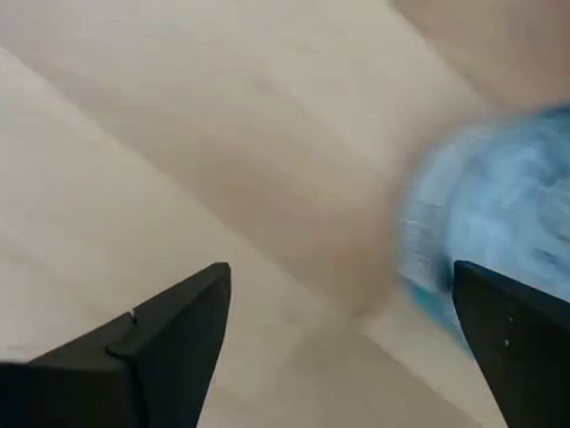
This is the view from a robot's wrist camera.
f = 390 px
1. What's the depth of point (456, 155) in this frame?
13 centimetres.
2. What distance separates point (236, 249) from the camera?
13 centimetres.
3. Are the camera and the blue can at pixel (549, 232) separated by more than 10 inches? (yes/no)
No.
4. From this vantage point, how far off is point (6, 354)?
13 centimetres.
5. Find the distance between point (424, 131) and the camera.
13 centimetres.
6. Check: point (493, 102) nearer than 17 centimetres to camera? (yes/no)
Yes.
